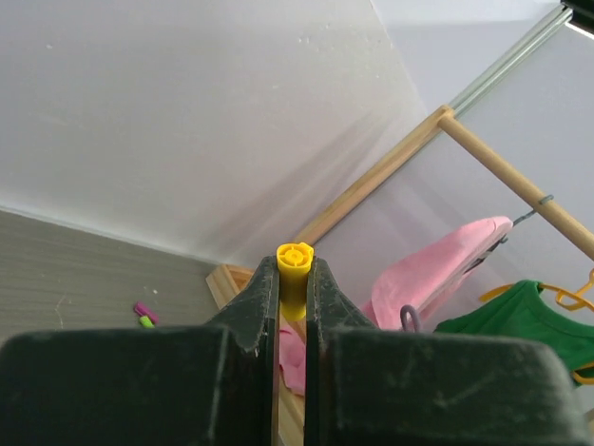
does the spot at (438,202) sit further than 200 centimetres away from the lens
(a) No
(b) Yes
(a) No
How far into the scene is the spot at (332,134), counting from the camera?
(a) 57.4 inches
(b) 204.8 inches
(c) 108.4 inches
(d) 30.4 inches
(d) 30.4 inches
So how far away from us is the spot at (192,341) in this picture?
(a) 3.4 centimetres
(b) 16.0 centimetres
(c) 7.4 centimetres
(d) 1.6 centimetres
(a) 3.4 centimetres
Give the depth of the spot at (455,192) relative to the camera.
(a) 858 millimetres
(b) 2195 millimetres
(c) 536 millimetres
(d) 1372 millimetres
(a) 858 millimetres
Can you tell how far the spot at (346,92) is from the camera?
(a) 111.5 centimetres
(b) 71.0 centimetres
(b) 71.0 centimetres
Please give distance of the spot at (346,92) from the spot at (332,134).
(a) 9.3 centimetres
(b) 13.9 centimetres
(a) 9.3 centimetres
